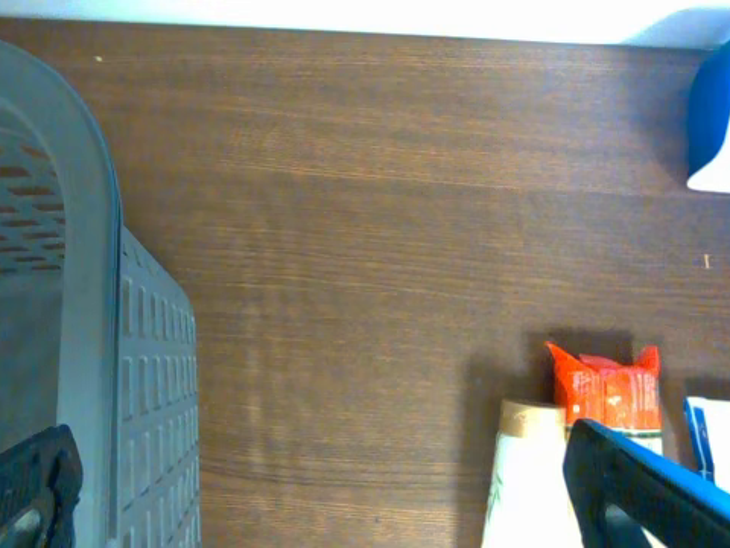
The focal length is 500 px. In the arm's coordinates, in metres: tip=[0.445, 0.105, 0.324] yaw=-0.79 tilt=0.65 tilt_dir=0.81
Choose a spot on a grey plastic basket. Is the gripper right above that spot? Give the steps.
Grey plastic basket: at (17, 321)
Spot straight below the gripper: (334, 390)
Error right in the image ≈ -0.279 m
Error up in the image ≈ 0.057 m
Image right, in the arm's axes = (cos(yaw), sin(yaw)) = (cos(-0.79), sin(-0.79)) = (0.704, -0.710)
Image up, in the arm's axes = (-sin(yaw), cos(yaw)) = (0.710, 0.704)
Move = error right × image right + error up × image up = -0.279 × (0.704, -0.710) + 0.057 × (0.710, 0.704) = (-0.156, 0.238) m
New position = tip + move = (0.445, 0.105) + (-0.156, 0.238) = (0.289, 0.343) m
Distance to move = √((-0.156)² + 0.238²) = 0.285 m
Lined up (within 0.02 m)? 0.285 ≥ 0.02, so no
